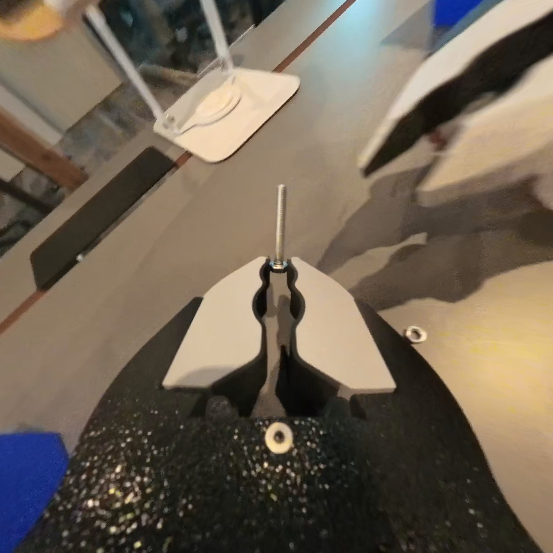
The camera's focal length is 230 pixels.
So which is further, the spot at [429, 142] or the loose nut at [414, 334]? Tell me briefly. Looks like the spot at [429, 142].
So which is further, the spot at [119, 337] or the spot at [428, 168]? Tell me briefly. Looks like the spot at [119, 337].
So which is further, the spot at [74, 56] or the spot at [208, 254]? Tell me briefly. Looks like the spot at [74, 56].
